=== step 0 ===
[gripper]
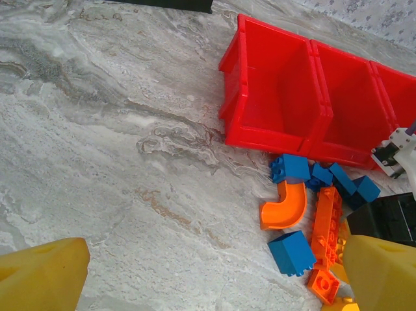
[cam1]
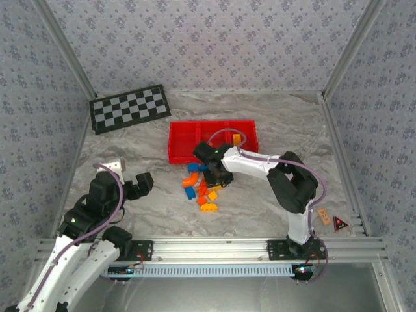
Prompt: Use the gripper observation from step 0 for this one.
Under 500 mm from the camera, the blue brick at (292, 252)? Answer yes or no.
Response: Yes.

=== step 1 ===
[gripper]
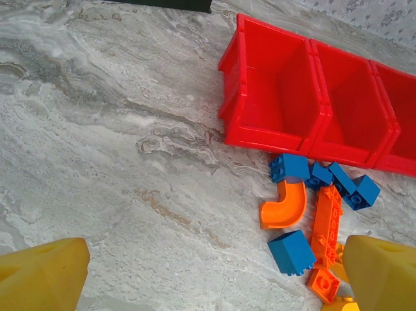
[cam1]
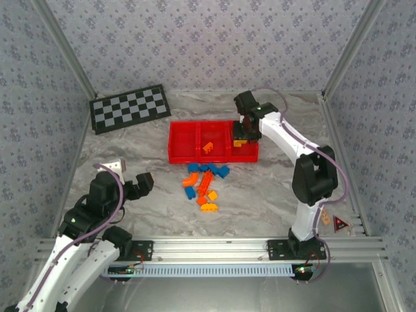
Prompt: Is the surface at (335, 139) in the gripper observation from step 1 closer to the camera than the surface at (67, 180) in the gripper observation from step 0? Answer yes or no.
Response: No.

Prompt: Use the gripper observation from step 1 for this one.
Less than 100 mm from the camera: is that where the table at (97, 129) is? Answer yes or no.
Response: No.

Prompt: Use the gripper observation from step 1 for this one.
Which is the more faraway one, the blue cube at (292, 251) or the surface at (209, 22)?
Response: The surface at (209, 22).

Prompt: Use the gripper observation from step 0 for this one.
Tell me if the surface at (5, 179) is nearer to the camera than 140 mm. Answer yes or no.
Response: No.

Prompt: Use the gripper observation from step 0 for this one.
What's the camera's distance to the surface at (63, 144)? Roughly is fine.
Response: 275 mm.

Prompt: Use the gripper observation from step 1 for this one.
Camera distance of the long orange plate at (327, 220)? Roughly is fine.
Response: 318 mm.

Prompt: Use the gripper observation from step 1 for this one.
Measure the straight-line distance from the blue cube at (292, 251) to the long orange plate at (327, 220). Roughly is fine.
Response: 69 mm.

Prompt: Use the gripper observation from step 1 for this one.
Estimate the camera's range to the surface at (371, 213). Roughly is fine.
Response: 390 mm.

